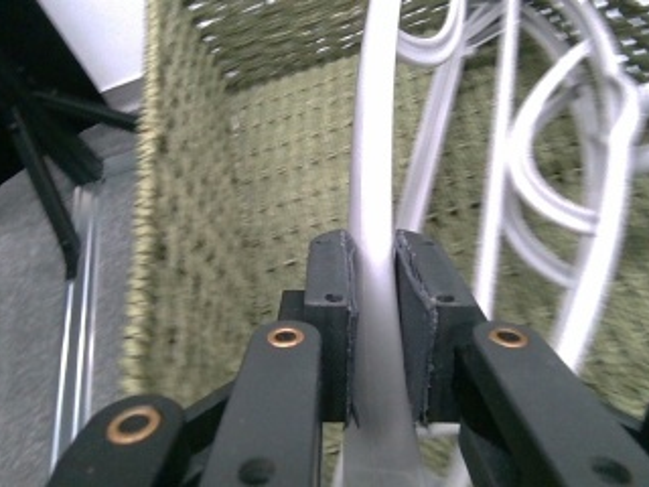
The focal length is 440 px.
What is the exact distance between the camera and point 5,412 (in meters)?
0.90

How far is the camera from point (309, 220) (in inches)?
10.85

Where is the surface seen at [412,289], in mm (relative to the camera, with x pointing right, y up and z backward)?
(17, -9, -86)

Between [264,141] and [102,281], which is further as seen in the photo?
[102,281]

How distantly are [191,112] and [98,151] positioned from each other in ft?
4.00

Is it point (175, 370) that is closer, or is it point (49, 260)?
point (175, 370)

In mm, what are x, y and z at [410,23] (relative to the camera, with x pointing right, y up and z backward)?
(69, 177, -352)

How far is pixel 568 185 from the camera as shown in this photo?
0.822 feet

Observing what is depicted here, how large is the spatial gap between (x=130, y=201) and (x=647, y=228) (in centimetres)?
116.8

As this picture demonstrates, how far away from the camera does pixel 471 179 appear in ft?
0.87

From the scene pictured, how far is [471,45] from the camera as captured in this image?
12.29 inches

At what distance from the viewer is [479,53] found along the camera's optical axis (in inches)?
12.79

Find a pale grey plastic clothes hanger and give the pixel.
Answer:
(374,183)

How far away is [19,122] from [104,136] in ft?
0.87

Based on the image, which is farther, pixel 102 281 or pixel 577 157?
pixel 102 281

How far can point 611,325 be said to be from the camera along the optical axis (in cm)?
20.6

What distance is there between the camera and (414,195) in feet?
0.82

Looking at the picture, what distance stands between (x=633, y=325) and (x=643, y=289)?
2.1 cm
